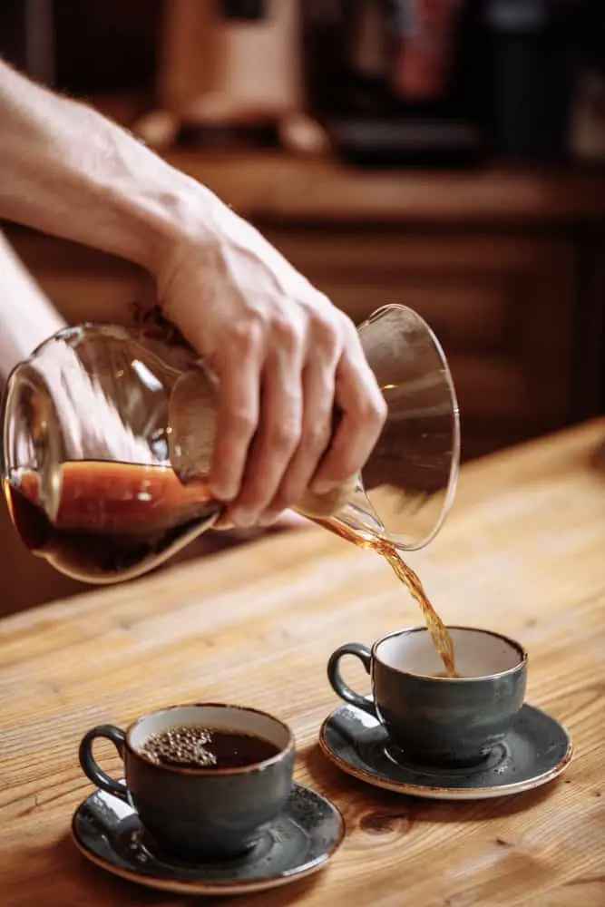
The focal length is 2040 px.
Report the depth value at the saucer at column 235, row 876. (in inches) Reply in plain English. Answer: In camera coordinates, the saucer at column 235, row 876 has a depth of 42.6 in.
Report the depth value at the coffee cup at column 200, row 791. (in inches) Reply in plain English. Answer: In camera coordinates, the coffee cup at column 200, row 791 has a depth of 42.3 in.
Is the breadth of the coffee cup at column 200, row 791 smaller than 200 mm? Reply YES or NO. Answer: YES
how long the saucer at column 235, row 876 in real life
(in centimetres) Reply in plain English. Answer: Along its longest axis, the saucer at column 235, row 876 measures 14.4 cm.
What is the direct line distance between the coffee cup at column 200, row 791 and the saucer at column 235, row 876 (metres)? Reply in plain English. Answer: The segment joining the coffee cup at column 200, row 791 and the saucer at column 235, row 876 has a length of 0.051 m.
